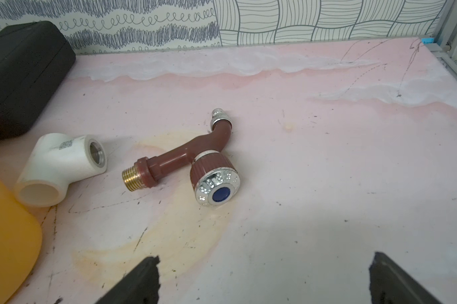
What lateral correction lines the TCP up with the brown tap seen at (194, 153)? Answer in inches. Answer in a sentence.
Compared with the fingertips, the brown tap seen at (194, 153) sits off to the side by 2.5 inches to the left.
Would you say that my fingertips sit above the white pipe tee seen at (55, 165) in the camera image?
No.
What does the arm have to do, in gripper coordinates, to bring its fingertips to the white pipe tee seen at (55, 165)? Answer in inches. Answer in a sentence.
Using the gripper's own axes, the move from the fingertips to the white pipe tee seen at (55, 165) is 7.2 inches to the left, 0.8 inches down and 4.0 inches forward.
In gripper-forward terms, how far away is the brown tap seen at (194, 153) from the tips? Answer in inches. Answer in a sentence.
Only counting the approach direction, the brown tap seen at (194, 153) is forward of the fingertip plane by 4.6 inches.
